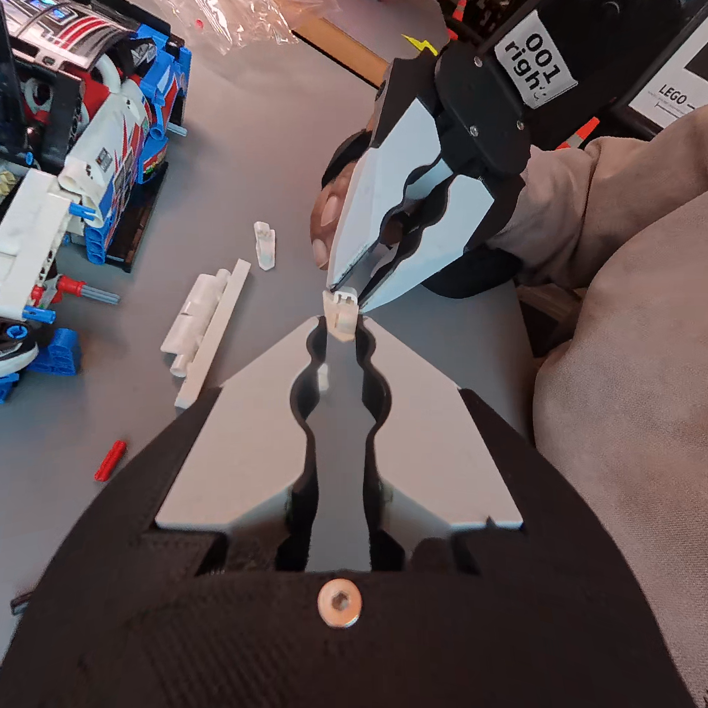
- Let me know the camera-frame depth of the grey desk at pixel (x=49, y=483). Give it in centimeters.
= 13
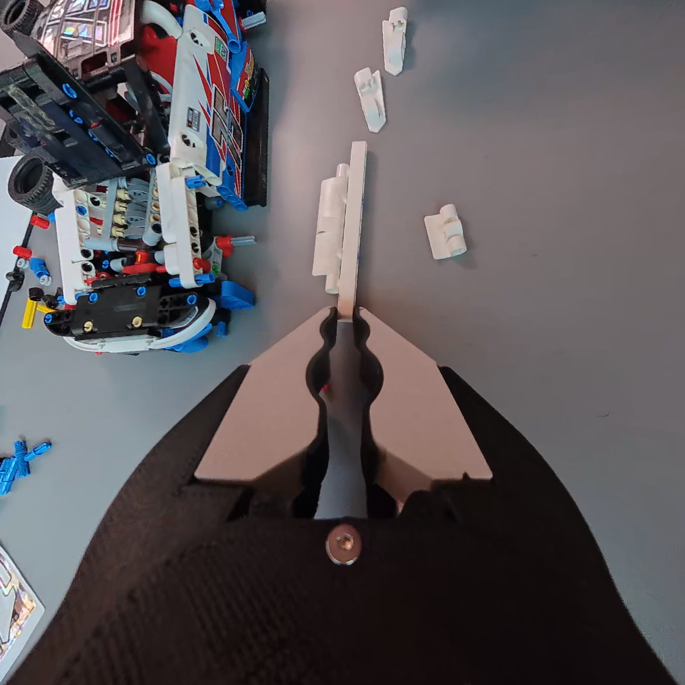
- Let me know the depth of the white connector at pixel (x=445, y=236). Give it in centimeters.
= 15
